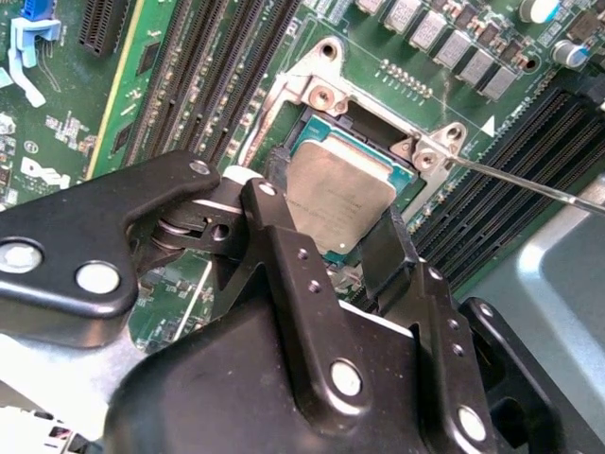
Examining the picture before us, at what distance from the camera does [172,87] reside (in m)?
0.129

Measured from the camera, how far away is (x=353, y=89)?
0.129m

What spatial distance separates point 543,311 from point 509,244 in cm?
3.2

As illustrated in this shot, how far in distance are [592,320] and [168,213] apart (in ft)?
0.495

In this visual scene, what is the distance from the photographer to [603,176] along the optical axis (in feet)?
0.495

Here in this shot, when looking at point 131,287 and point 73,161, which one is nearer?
point 131,287

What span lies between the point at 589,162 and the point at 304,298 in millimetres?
138

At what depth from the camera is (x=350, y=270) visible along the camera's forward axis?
0.176 metres

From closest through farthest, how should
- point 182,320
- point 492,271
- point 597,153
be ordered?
1. point 597,153
2. point 492,271
3. point 182,320

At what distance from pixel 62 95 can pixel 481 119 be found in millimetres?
153

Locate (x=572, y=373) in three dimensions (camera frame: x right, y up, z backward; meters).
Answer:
(0.095, -0.052, -0.130)

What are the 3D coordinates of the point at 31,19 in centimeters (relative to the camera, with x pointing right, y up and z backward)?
(-8.1, 6.2, -11.1)

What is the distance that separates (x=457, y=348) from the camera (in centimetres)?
8.7

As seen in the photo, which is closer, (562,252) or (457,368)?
(457,368)

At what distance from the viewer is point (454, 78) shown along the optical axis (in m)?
0.129

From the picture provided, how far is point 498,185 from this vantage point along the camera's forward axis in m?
0.151

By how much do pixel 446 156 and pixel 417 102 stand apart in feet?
0.078

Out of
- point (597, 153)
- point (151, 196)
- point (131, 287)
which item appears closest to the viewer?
point (131, 287)

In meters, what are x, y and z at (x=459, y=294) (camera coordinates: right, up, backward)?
(0.078, -0.034, -0.184)

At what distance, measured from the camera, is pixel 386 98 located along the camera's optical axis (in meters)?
0.133

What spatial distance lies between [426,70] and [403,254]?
64mm

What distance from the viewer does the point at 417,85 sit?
13.1 cm

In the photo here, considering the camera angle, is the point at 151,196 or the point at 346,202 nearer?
the point at 151,196
